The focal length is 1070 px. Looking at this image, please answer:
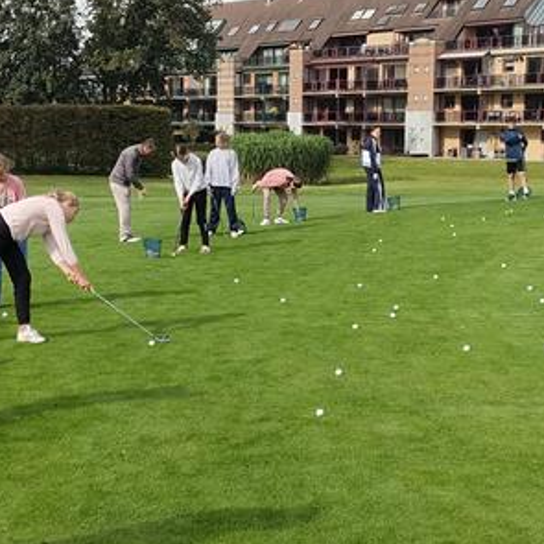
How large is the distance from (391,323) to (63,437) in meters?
6.09

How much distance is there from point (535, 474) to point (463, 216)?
754 inches

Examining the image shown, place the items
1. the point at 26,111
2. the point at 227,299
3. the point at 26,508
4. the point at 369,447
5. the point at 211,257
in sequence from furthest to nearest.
the point at 26,111, the point at 211,257, the point at 227,299, the point at 369,447, the point at 26,508

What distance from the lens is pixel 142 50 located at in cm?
7291

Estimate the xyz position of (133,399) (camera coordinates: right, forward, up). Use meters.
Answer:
(-1.31, 10.06, -1.20)

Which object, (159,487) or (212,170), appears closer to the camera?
(159,487)

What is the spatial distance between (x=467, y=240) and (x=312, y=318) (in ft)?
28.8

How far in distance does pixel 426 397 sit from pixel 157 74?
6739 cm

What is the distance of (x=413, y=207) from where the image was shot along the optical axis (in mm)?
30449

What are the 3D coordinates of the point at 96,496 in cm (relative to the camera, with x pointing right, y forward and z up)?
(-122, 736, -157)

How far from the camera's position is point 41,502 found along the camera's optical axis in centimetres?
723

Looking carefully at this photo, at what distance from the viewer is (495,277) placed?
17.5 meters

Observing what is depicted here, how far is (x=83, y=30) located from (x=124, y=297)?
196 feet

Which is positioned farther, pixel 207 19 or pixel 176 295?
pixel 207 19

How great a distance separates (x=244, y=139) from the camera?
1770 inches

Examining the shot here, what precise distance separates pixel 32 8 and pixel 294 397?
210 feet

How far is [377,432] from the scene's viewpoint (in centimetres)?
900

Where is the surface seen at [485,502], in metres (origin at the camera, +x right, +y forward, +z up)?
(1.44, 7.36, -1.56)

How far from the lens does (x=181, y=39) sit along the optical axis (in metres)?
74.4

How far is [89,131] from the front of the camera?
54.1 meters

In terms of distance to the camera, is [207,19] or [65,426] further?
[207,19]

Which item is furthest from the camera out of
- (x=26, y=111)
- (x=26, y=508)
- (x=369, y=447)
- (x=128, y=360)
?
(x=26, y=111)

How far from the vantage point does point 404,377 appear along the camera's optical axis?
10995 millimetres
